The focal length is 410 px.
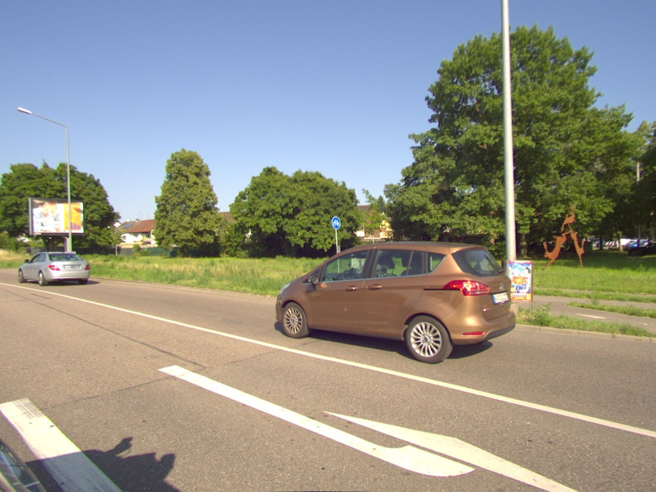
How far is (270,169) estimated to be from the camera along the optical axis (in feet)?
163

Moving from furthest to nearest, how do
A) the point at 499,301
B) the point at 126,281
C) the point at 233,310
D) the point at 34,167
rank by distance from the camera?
the point at 34,167, the point at 126,281, the point at 233,310, the point at 499,301

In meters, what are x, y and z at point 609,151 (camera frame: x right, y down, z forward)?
(25.80, -8.48, 37.87)

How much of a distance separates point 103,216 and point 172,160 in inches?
721

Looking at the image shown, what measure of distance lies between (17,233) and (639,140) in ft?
276

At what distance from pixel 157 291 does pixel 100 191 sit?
62554 millimetres

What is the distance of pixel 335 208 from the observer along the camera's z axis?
45108 millimetres

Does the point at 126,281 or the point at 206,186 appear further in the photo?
the point at 206,186

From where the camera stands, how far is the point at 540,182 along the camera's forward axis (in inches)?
1358

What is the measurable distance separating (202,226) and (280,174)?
15.4 metres

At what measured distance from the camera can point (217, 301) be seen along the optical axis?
11.7m

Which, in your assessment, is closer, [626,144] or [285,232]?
[626,144]

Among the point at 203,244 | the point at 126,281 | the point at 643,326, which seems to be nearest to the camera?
the point at 643,326

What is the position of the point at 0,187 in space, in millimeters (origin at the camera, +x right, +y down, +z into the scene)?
(-49432, -8583, 61044)

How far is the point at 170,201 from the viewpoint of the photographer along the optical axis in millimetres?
55138

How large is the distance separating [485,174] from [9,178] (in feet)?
220

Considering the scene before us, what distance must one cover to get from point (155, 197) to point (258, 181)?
1776 centimetres

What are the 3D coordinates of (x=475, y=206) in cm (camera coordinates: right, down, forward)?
(1206, -313, 3357)

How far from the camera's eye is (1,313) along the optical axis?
31.9ft

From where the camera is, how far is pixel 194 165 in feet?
183

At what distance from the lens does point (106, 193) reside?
221ft

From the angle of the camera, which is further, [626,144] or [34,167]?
[34,167]

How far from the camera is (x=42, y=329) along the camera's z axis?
7.57 meters
